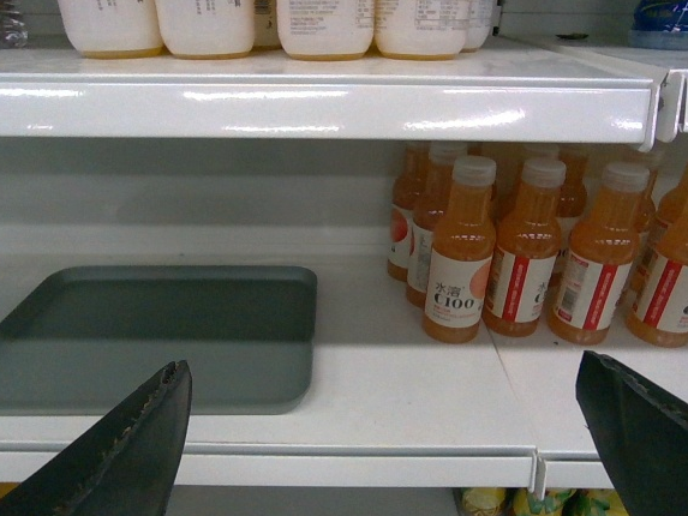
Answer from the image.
Query: How far away does the point at [178, 41] sit from the point where this was shot? A rough figure will do.
Result: about 13 inches
Query: Give the pixel coordinates of any bottles. It may not be in the frame, in which case answer "not visible".
Result: [522, 258]
Query: Compared with the point at [431, 357], is the point at [396, 18] farther from the camera? Write 1 for yes and 0 for no.
Result: 0
